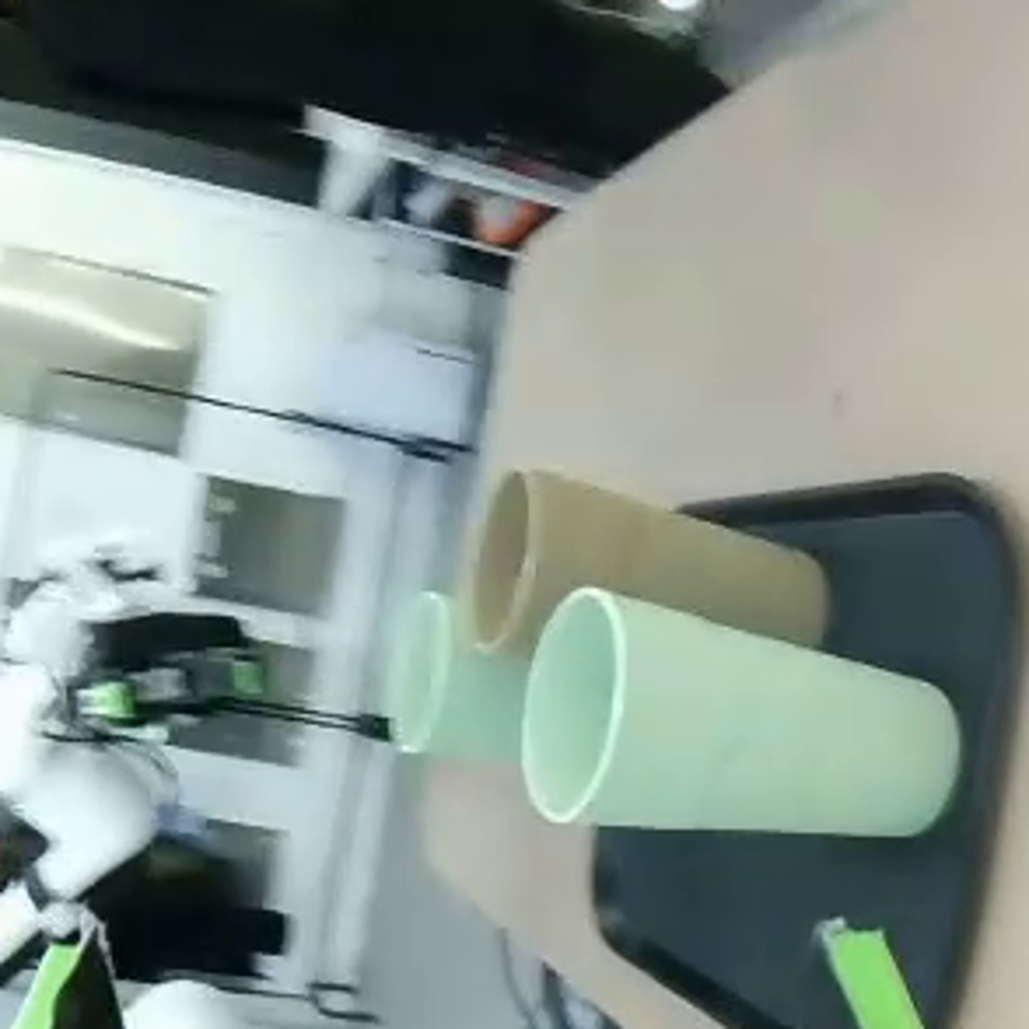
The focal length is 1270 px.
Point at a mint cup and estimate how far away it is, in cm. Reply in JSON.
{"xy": [666, 719], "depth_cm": 42.9}
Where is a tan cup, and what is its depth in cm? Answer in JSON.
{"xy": [558, 533], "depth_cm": 53.7}
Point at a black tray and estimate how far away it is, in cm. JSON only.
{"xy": [715, 911], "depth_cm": 63.7}
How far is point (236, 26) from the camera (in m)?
2.133
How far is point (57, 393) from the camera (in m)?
4.105
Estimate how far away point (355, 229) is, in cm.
442.1
